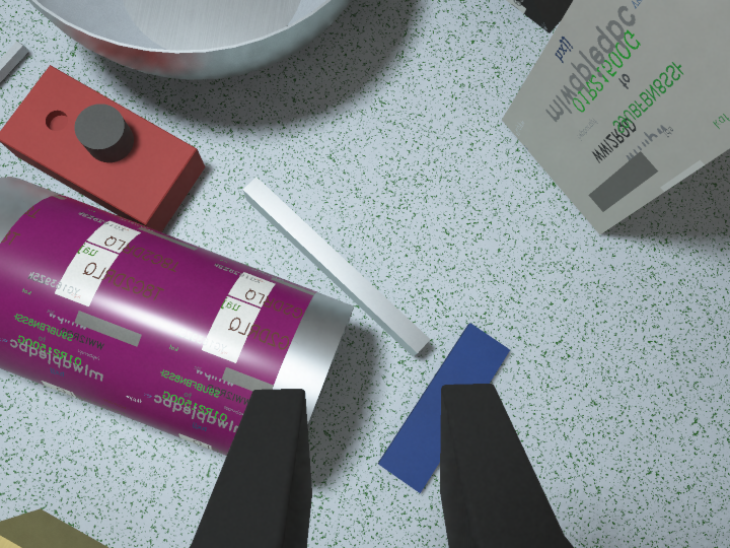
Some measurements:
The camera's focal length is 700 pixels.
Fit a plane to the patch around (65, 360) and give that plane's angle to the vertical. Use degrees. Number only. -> 49
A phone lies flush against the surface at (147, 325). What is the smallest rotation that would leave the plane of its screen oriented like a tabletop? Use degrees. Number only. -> 4
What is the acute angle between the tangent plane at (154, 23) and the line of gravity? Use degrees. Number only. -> 90
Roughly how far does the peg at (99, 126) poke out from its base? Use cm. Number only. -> 1.5
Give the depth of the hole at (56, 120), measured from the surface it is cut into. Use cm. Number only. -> 0.5
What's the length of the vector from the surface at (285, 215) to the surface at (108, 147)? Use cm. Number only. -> 7.5
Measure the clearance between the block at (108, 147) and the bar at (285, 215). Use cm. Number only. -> 2.4
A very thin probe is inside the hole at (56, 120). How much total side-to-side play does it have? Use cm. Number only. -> 0.9
